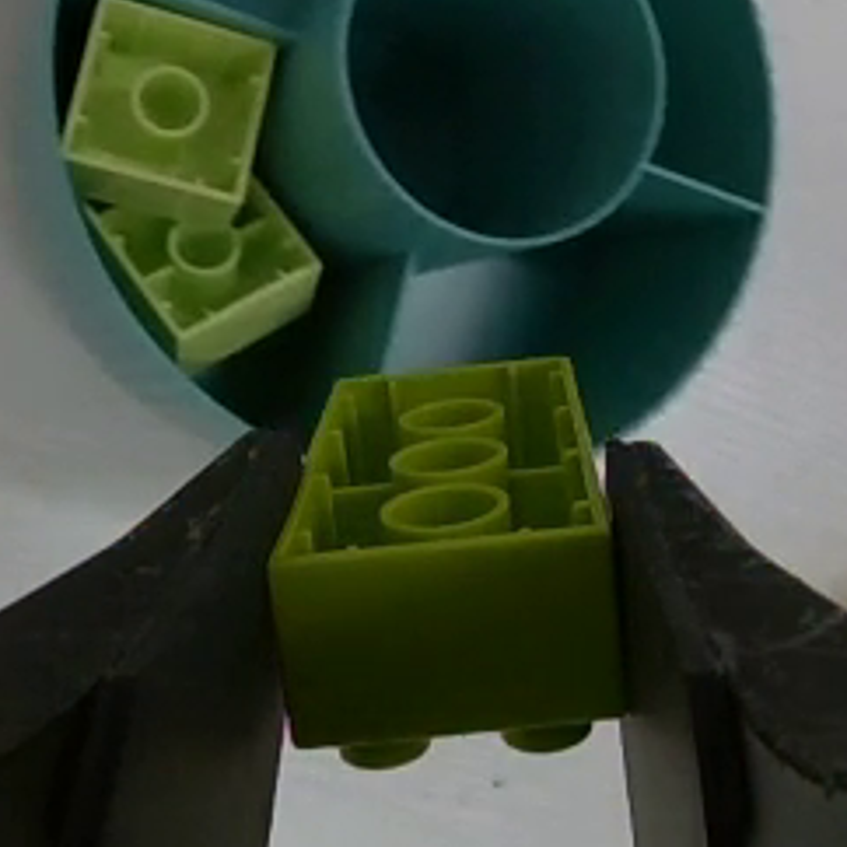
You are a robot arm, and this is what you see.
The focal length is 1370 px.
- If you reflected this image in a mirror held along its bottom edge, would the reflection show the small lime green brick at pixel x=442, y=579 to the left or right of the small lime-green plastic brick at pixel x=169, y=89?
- right
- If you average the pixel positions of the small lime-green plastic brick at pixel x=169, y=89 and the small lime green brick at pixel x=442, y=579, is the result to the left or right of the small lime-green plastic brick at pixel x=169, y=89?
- right
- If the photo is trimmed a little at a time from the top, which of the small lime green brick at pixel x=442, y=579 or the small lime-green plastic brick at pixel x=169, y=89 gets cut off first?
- the small lime-green plastic brick
